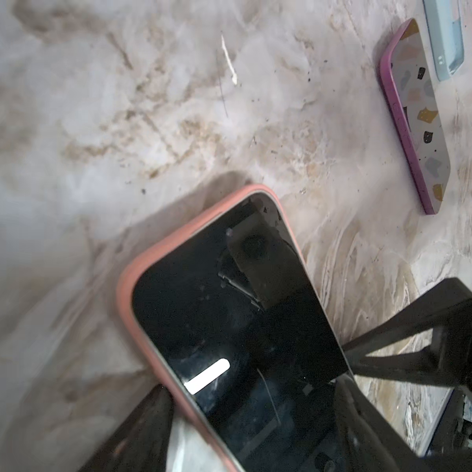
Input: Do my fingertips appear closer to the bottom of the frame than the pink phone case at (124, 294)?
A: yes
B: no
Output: A
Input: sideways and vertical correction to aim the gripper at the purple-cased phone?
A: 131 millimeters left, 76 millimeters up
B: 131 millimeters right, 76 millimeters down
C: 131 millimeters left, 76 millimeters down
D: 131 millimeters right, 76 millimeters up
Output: D
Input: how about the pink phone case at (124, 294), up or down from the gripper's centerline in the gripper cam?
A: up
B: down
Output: A
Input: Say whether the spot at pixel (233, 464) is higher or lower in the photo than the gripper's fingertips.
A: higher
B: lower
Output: B
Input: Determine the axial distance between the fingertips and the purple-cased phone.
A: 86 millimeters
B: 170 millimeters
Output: B
